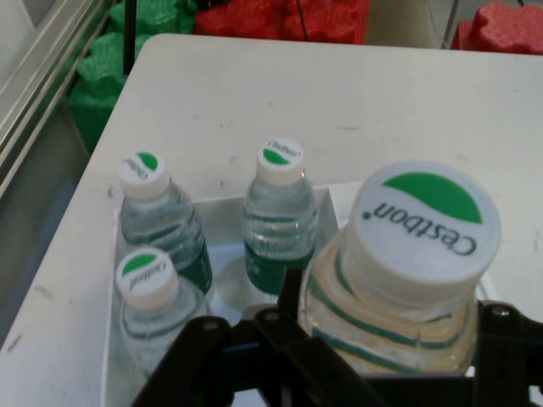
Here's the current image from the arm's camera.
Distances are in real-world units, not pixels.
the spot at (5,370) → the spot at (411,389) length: 45.1 cm
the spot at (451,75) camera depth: 68.6 cm
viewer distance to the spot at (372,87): 67.5 cm
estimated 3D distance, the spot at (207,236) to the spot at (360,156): 21.0 cm
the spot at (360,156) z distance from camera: 60.0 cm
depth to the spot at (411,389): 10.8 cm
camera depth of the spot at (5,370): 45.7 cm
